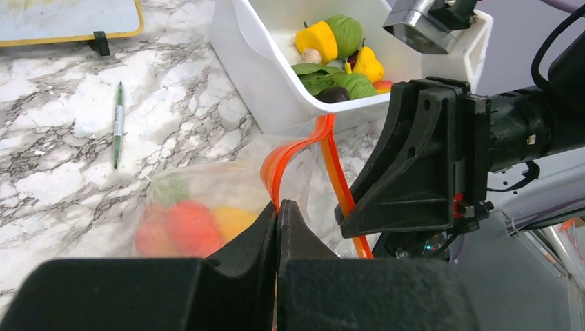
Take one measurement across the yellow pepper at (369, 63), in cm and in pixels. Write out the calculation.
Real size ≈ 6.8 cm
Edge pixels: (357, 57), (383, 72)
Apparent size = √((383 - 357)² + (72 - 57)²) = 30 px
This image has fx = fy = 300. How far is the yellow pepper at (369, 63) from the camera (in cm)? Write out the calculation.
Distance = focal length · real size / apparent size = 300 · 6.8 / 30 = 68.0 cm
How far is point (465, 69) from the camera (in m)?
0.19
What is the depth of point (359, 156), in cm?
60.1
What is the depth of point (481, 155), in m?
0.19
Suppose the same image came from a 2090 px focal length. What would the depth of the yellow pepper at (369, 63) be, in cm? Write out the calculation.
Distance = focal length · real size / apparent size = 2090 · 6.8 / 30 = 473.7 cm
